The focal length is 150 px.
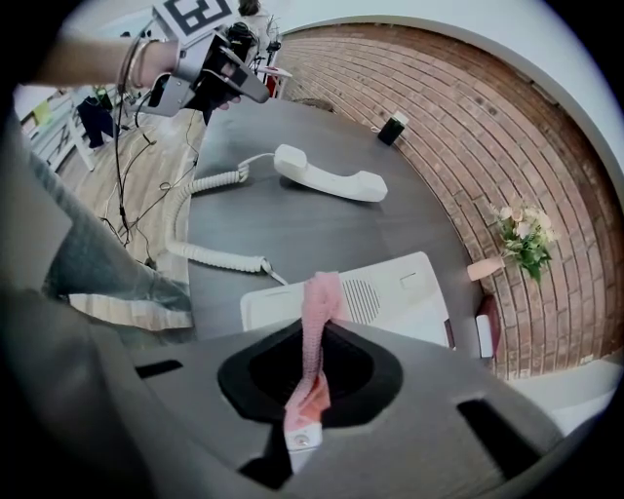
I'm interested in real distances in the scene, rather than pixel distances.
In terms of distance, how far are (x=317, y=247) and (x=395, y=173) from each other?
0.430 m

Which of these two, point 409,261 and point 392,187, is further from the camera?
point 392,187

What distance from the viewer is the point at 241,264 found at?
133mm

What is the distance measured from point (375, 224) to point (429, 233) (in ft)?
0.705

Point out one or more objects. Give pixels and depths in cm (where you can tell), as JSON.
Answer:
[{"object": "flower vase", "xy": [485, 266]}, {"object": "pink cloth", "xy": [317, 322], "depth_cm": 8.7}, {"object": "coiled cord", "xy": [209, 255]}]

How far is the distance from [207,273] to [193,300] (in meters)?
0.030

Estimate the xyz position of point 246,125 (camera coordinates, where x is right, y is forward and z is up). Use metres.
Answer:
(-0.156, 0.261, 0.275)

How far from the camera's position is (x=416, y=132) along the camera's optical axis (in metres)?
0.513

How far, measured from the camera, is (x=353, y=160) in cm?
34.6

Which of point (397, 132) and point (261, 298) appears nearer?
point (261, 298)

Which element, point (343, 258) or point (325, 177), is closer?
point (343, 258)

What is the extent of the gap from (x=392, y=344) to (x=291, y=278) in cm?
11.8

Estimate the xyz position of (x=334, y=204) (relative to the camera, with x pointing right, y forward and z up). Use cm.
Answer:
(3.4, 23.8, 6.9)

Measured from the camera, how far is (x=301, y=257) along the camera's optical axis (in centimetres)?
17.5

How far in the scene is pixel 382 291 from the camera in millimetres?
131

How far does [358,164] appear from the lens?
0.346m

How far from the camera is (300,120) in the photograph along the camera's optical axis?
1.186 feet

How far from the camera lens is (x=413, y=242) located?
286 millimetres
